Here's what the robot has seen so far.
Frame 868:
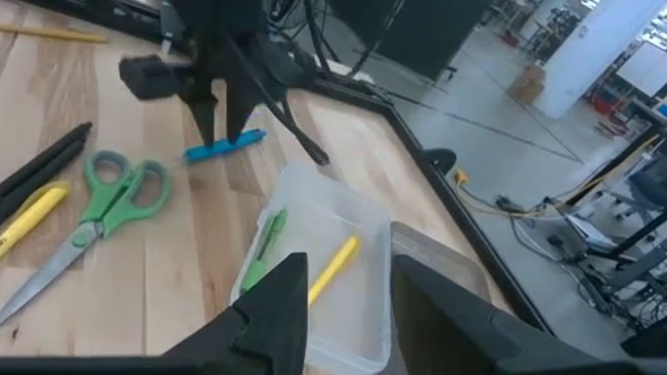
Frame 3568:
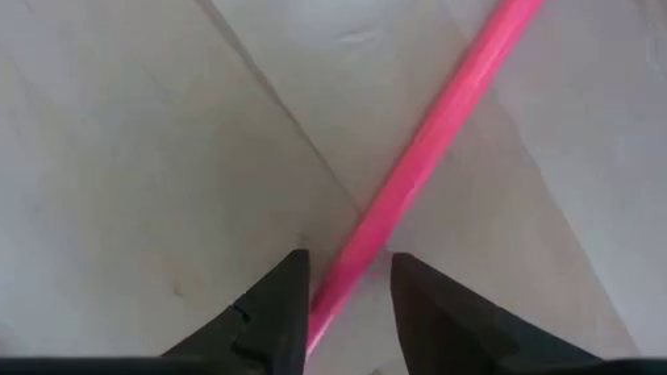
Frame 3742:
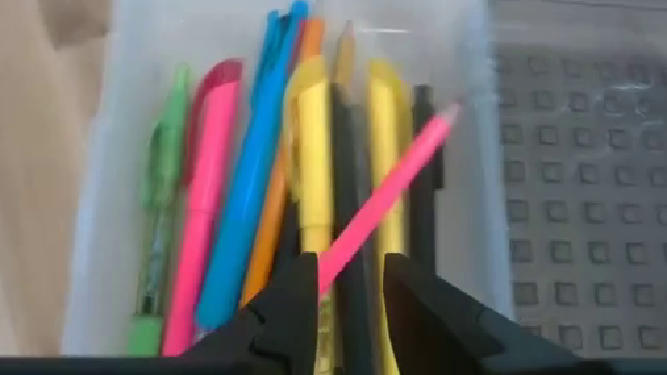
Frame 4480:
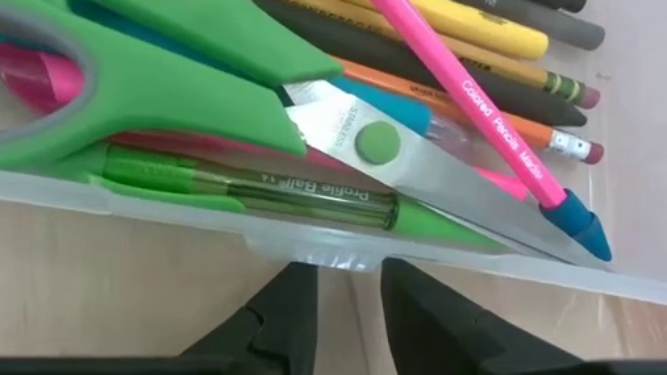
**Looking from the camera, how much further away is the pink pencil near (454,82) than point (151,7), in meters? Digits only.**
0.02

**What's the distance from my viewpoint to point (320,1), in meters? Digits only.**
0.11

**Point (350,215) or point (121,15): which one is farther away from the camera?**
point (350,215)

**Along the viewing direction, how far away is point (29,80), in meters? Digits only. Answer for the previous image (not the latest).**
0.17

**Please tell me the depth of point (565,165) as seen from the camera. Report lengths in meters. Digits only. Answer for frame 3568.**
0.11

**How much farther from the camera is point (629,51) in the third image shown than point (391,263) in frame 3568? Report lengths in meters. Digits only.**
0.10

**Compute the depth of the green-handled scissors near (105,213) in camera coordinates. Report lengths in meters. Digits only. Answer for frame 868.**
0.34

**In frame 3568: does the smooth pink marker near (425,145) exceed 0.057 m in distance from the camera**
Yes.

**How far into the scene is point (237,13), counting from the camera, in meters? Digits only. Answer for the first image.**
0.31

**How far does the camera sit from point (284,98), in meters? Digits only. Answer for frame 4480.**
0.09

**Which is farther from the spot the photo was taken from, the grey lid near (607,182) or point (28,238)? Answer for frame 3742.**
grey lid near (607,182)

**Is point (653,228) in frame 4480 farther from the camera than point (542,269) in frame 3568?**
Yes.

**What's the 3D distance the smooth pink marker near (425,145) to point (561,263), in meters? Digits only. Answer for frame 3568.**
0.05

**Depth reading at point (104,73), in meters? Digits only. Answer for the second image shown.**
0.09

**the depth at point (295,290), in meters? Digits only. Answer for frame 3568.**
0.08

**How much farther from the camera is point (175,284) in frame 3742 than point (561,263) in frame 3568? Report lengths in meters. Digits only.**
0.03

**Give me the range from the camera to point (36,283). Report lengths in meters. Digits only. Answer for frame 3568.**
0.10

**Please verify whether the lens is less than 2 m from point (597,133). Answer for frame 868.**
No.

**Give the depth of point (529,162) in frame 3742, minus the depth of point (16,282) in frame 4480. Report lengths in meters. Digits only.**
0.09

